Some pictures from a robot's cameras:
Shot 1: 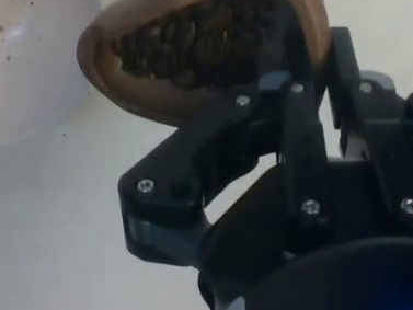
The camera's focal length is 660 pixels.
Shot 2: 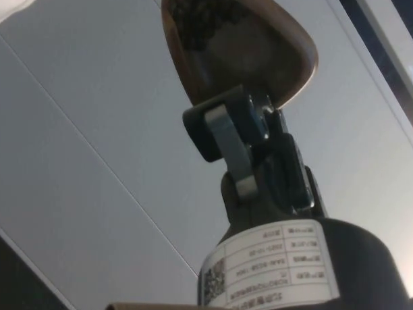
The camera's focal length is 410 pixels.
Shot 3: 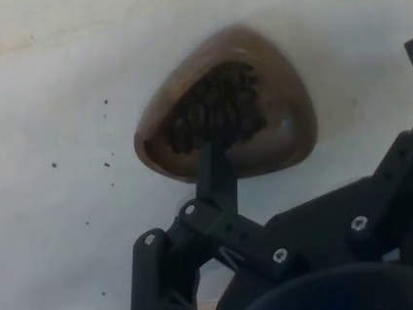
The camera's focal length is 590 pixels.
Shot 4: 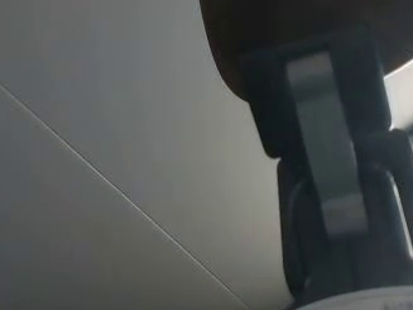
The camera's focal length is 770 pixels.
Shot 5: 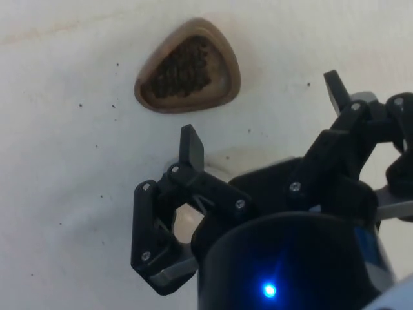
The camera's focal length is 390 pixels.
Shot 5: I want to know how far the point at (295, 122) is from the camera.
Roughly 38.3 cm from the viewpoint.

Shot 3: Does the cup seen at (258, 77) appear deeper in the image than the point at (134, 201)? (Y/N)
N

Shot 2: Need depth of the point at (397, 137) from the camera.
Estimated at 122.1 cm.

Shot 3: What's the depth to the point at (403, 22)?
27.0 cm from the camera.

